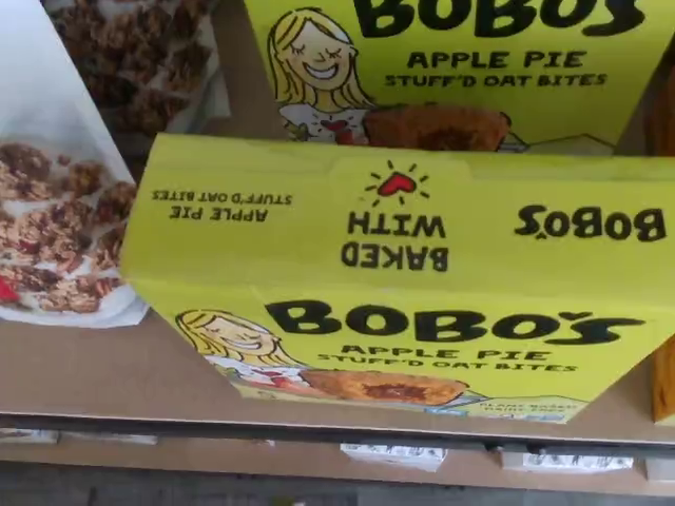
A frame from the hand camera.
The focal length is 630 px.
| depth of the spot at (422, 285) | 16.9 cm |
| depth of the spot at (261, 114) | 38.1 cm |
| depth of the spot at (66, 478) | 103.6 cm |
